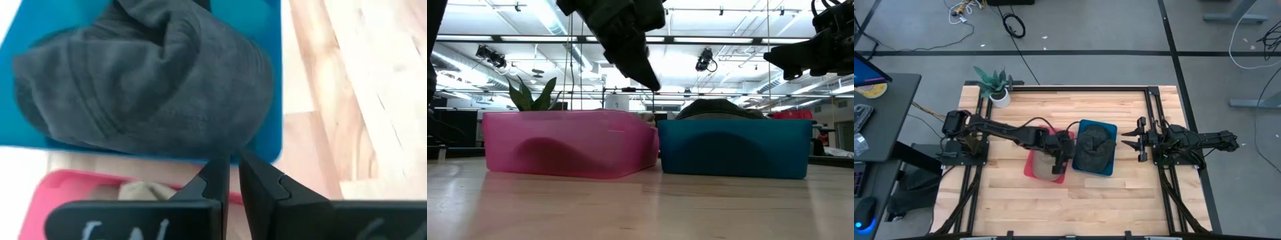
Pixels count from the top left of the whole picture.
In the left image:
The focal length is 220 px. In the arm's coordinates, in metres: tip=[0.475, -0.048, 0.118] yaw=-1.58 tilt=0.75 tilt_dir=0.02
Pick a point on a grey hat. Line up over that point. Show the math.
Grey hat: at (146, 79)
Spot straight below the gripper: (229, 186)
Gap right in the image ≈ -0.056 m
Gap up in the image ≈ 0.055 m
Image right, in the arm's axes = (cos(yaw), sin(yaw)) = (cos(-1.58), sin(-1.58)) = (-0.009, -1.000)
Image up, in the arm's axes = (-sin(yaw), cos(yaw)) = (1.000, -0.009)
Move = gap right × image right + gap up × image up = -0.056 × (-0.009, -1.000) + 0.055 × (1.000, -0.009) = (0.056, 0.056) m
Goal = tip + move = (0.475, -0.048) + (0.056, 0.056) = (0.531, 0.008) m
Distance to move = √(0.056² + 0.056²) = 0.079 m
Lined up already (within 0.02 m)? 0.079 ≥ 0.02, so no
